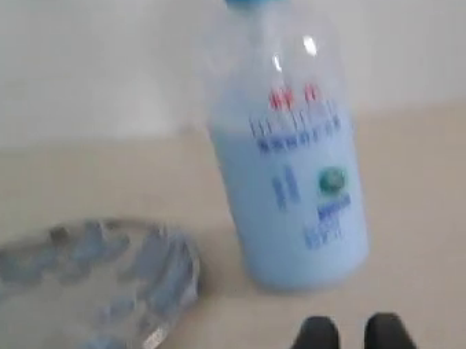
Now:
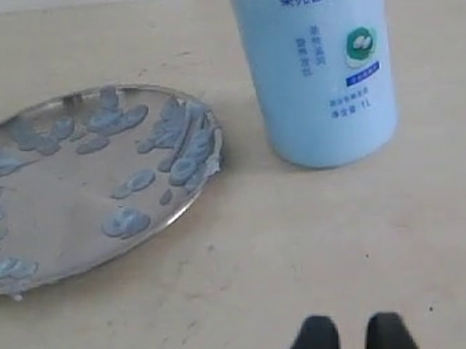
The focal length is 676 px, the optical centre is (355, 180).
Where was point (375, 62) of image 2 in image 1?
[346, 197]
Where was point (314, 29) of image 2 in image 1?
[289, 171]
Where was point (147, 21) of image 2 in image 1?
[132, 157]
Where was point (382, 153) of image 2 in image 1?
[351, 280]
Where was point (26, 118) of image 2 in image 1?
[10, 251]
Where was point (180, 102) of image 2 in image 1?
[161, 233]
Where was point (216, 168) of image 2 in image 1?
[194, 295]
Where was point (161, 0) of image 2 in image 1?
[145, 138]
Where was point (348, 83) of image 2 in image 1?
[320, 216]
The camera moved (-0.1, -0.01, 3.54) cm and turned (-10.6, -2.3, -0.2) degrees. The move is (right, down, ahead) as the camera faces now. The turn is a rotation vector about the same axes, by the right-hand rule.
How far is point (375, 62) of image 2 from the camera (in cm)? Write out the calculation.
Match in image 1: (346, 197)
Lens distortion: small
Without the rotation = (346, 197) rotated by (10.6, 2.3, 0.2) degrees = (373, 71)
Shift in y = 71 - 62 = 9 px, too small to triangulate
Depth ≈ 40.0 cm
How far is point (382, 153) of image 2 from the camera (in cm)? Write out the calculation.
Match in image 1: (351, 280)
Lens distortion: small
Without the rotation = (351, 280) rotated by (10.6, 2.3, 0.2) degrees = (378, 154)
Shift in x = 378 - 382 = -4 px, too small to triangulate
Depth ≈ 43.4 cm
